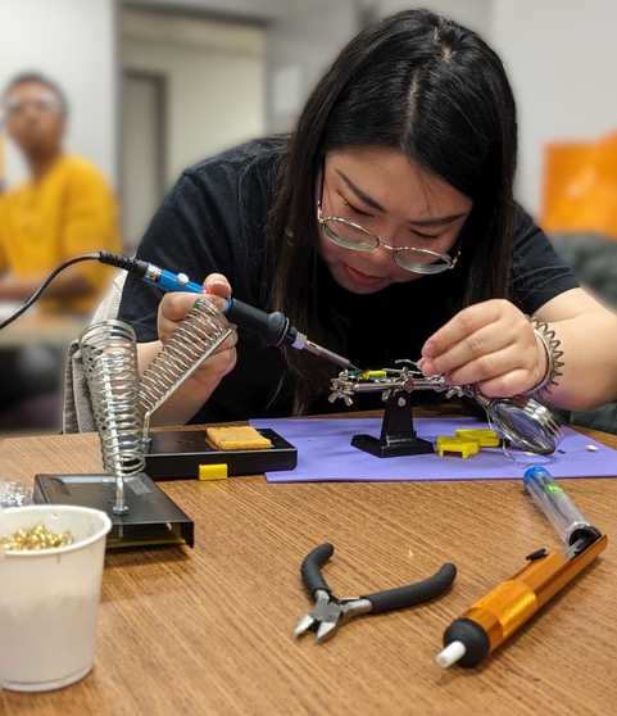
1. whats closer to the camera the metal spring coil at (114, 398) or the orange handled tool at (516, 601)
The orange handled tool
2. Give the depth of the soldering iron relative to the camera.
957 millimetres
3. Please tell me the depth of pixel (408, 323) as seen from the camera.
1247 millimetres
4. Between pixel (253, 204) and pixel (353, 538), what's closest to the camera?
Pixel (353, 538)
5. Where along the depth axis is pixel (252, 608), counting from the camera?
693 millimetres
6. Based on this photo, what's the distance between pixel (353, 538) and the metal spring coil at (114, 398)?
177 millimetres
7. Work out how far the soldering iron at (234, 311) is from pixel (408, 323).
328 millimetres
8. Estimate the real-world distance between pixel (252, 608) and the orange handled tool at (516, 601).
143 millimetres
